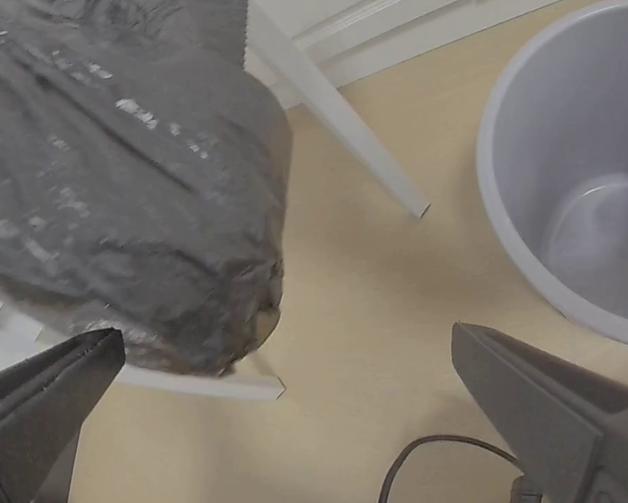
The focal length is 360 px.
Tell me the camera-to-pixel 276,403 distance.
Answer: 21.1 in
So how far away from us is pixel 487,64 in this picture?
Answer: 19.3 in
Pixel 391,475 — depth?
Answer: 16.0 in
